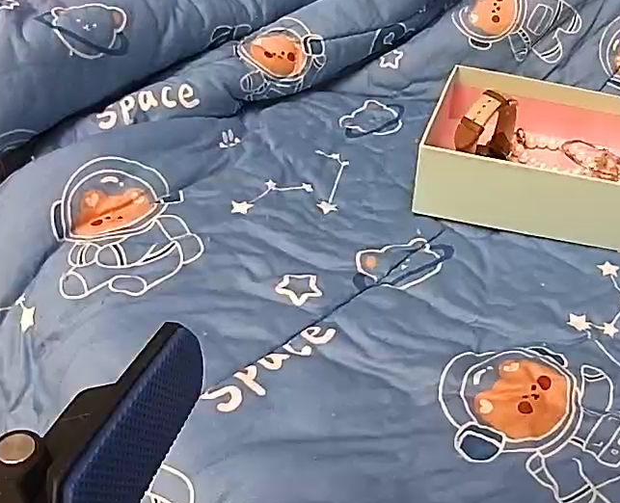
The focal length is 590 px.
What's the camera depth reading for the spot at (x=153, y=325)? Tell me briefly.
I'd say 271 mm.
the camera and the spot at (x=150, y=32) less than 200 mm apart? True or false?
false
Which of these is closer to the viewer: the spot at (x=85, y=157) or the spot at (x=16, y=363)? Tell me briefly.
The spot at (x=16, y=363) is closer to the camera.
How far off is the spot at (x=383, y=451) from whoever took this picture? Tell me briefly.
229 mm.
